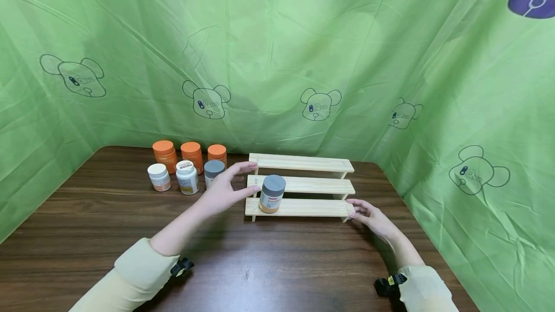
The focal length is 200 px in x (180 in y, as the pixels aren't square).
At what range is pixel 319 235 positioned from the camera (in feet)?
1.712

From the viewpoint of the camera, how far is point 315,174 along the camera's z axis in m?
0.639

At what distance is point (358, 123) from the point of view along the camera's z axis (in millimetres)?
678

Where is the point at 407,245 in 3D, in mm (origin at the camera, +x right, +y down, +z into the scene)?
(280, 218, 441)

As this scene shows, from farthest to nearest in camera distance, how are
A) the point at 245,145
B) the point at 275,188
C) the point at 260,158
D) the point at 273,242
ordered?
the point at 245,145 → the point at 260,158 → the point at 273,242 → the point at 275,188

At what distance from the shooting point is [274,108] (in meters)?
0.572

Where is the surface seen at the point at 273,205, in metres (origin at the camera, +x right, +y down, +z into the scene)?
(-0.013, 0.133, 0.481)

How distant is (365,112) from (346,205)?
0.334 metres

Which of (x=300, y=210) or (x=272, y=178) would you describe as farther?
(x=300, y=210)

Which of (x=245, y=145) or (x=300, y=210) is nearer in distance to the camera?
(x=300, y=210)

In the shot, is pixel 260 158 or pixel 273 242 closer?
pixel 273 242

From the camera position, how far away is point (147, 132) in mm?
618

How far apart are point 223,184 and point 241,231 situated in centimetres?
19.9

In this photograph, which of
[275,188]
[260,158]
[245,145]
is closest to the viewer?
[275,188]

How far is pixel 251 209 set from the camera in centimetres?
50.8

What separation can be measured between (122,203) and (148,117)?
10.48 inches

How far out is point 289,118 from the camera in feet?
2.009

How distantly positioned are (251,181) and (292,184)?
0.109m

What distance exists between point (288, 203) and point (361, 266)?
237mm

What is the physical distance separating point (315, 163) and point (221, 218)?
30.1 centimetres

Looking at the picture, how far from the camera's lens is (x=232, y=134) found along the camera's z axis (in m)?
0.628

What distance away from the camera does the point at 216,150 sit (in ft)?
1.877

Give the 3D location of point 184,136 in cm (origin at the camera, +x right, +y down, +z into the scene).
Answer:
(-29.7, -6.5, 63.6)
